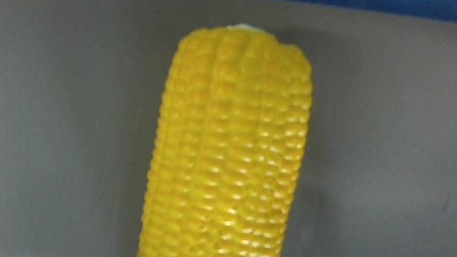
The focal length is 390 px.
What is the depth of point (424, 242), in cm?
16.1
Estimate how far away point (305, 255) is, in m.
0.16
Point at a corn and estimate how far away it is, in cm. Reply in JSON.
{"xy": [233, 123], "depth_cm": 11.8}
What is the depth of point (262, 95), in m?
0.12
